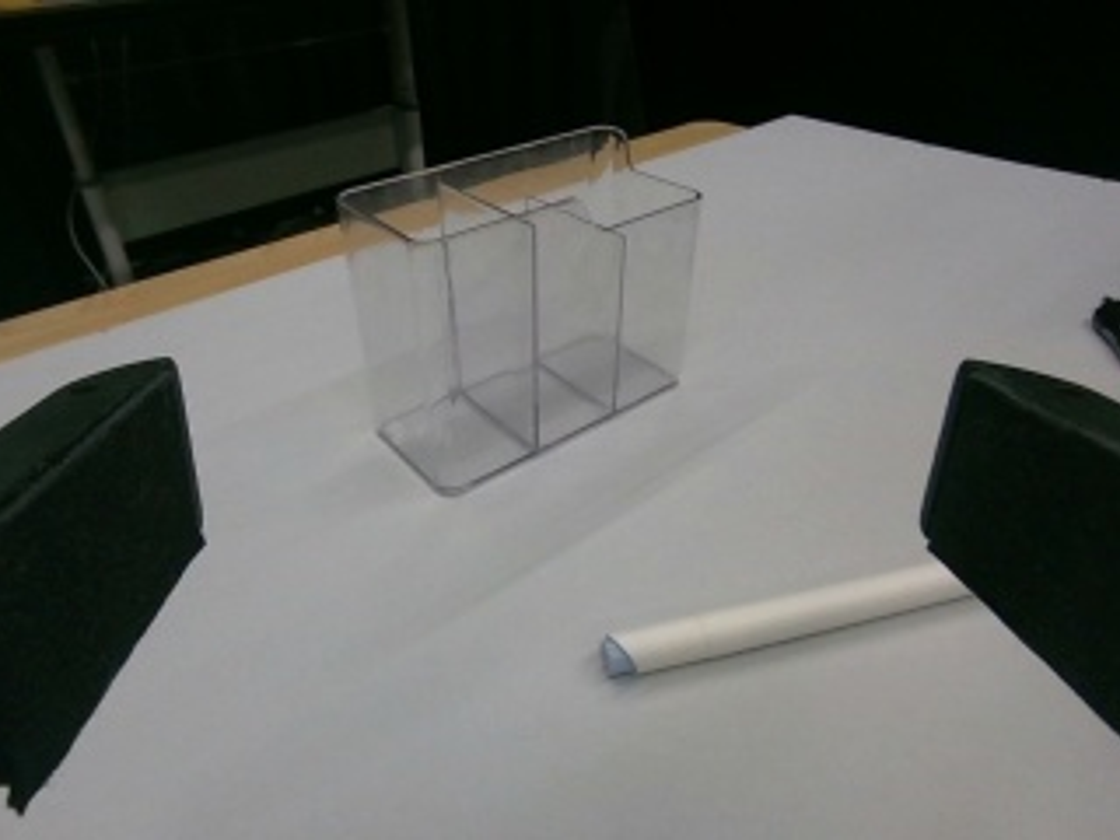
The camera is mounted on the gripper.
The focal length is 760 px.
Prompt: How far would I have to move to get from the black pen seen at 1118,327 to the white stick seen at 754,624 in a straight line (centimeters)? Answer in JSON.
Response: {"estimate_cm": 26.4}

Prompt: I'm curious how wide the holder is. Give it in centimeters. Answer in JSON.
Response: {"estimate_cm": 13.3}

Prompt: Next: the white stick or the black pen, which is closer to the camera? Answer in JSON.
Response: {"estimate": "white stick"}

